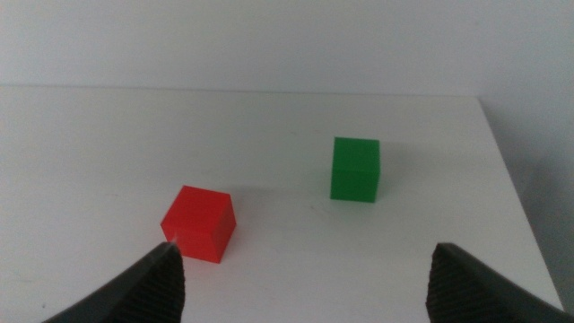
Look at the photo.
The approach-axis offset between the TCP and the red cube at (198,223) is 24.0 cm.
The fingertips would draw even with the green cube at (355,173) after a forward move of 29.5 cm.
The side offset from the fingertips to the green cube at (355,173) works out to 6.4 cm right.
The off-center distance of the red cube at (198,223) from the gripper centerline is 9.1 cm left.
